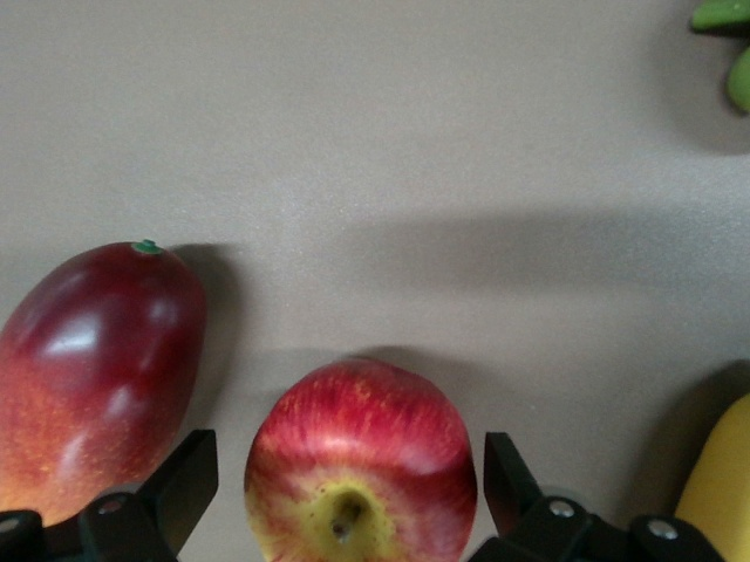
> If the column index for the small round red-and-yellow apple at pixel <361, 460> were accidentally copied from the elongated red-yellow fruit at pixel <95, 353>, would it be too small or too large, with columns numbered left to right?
too small
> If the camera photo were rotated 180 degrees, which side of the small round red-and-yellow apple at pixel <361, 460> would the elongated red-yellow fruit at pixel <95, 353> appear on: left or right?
right
